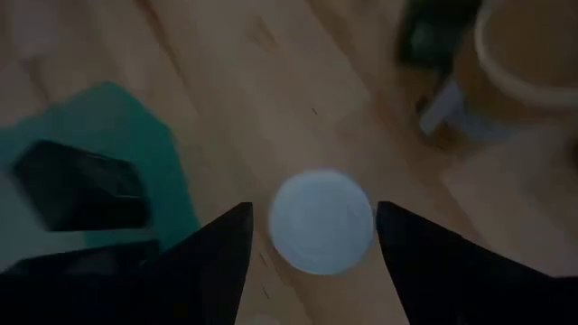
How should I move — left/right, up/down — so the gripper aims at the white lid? I'd say 0.1 inches to the right and 0.4 inches down.
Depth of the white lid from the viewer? Roughly 4.9 inches.
